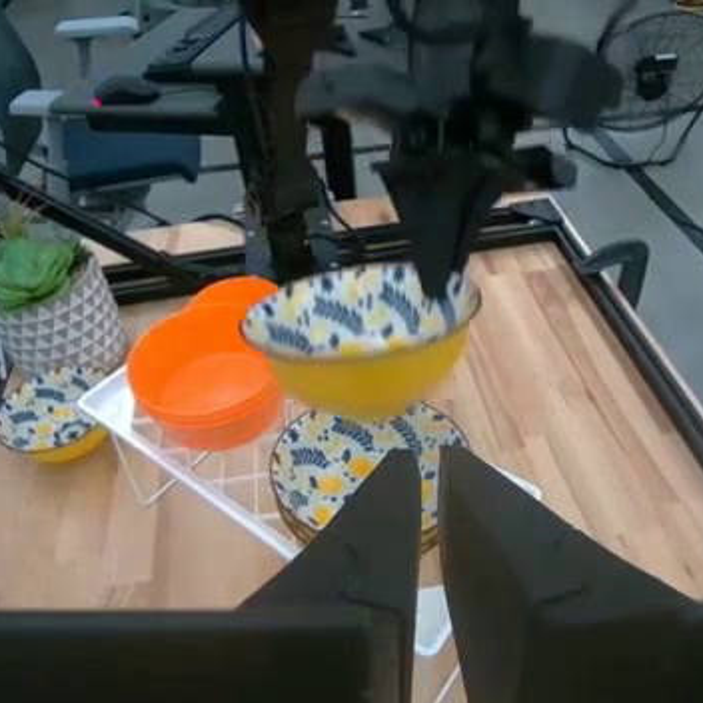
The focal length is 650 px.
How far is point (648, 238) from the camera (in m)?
2.382
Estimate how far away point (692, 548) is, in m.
0.562
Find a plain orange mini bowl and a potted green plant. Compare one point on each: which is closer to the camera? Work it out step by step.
Plain orange mini bowl: at (202, 380), depth ~ 51.8 cm
Potted green plant: at (42, 292), depth ~ 67.5 cm
Compare the depths: 51.8 < 67.5
Answer: plain orange mini bowl
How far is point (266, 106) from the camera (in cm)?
67.6
